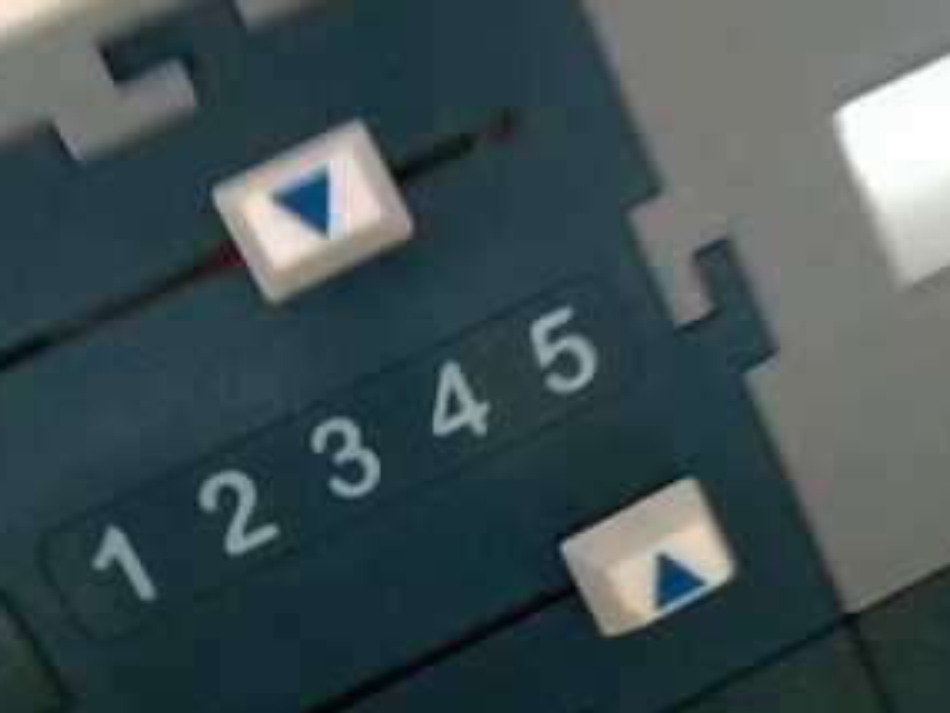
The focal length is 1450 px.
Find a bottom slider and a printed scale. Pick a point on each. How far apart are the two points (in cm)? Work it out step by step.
Bottom slider: at (648, 568), depth: about 17.4 cm
Printed scale: at (341, 451), depth: about 17.8 cm
Offset in the image plane: about 4.0 cm
Depth offset = 17.8 - 17.4 = 0.4 cm
Straight-line distance = sqrt(offset in the image plane^2 + depth offset^2) = sqrt(4.0^2 + 0.4^2) = 4.0 cm
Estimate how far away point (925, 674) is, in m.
0.201
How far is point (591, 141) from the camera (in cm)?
17.7
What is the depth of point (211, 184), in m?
0.169
